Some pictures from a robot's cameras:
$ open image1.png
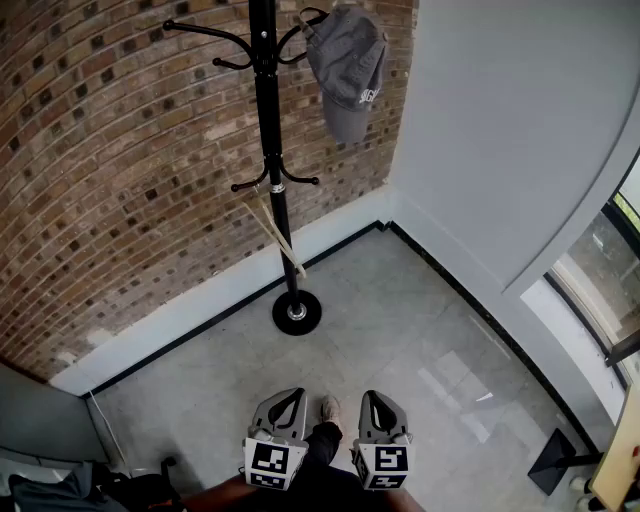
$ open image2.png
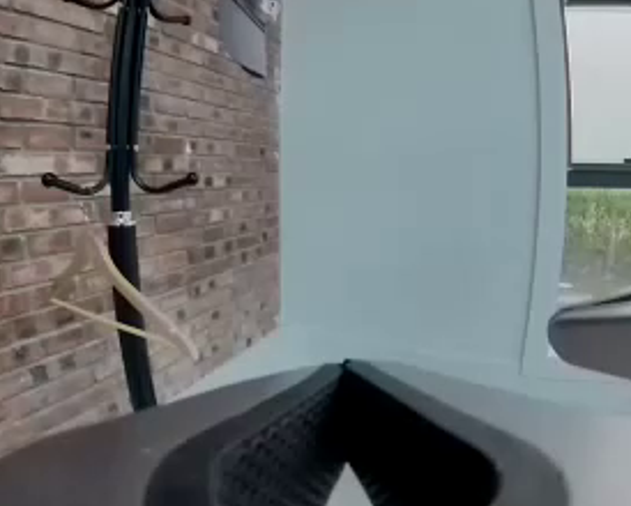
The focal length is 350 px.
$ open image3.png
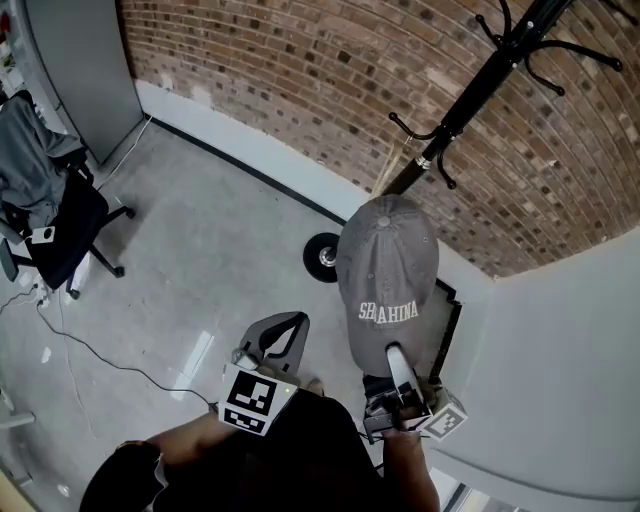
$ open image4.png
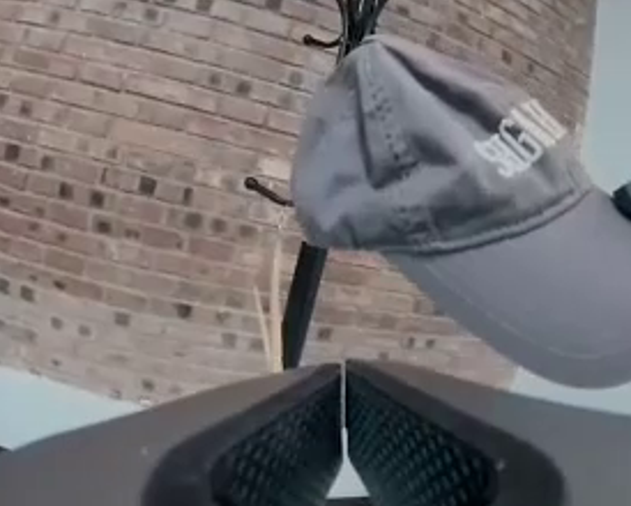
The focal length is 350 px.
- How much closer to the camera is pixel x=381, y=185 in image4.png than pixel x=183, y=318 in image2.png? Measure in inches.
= 38.7
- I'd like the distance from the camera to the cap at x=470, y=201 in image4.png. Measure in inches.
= 5.4
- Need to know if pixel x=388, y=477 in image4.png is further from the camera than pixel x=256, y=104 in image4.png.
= No.
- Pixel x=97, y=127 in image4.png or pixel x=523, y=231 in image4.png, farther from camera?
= pixel x=97, y=127 in image4.png
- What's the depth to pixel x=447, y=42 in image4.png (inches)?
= 34.1
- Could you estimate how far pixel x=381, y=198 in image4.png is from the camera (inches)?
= 6.1
